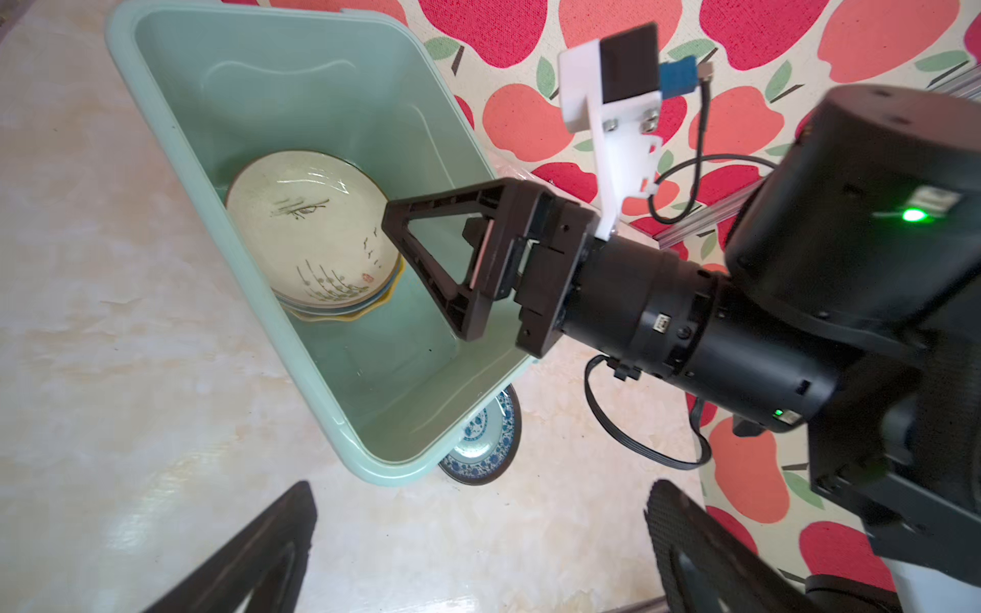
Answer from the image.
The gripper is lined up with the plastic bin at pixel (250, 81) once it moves 214 millimeters left and 115 millimeters up.
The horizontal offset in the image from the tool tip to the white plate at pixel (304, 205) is 202 millimeters left.
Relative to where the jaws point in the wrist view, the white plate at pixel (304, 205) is 1 millimeter up.
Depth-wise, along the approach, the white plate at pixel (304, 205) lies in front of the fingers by 342 millimeters.
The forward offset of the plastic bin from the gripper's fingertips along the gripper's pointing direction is 314 millimeters.
